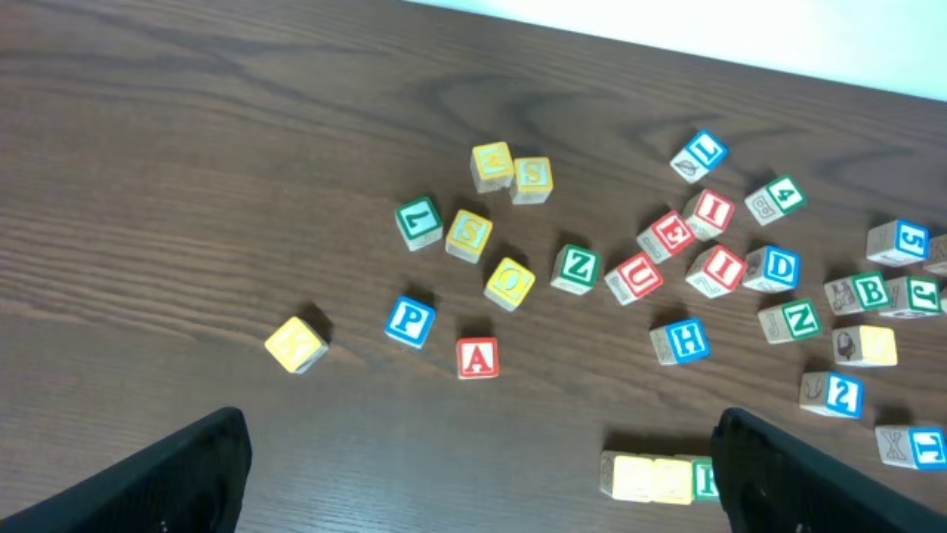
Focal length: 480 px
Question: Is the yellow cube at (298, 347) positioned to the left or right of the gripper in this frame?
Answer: left

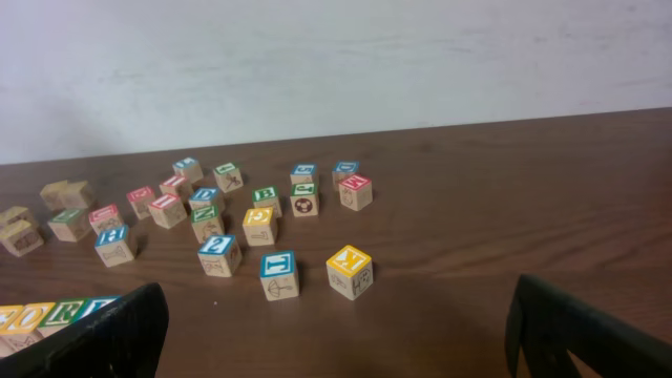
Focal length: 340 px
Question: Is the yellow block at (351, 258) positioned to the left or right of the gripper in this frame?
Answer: right

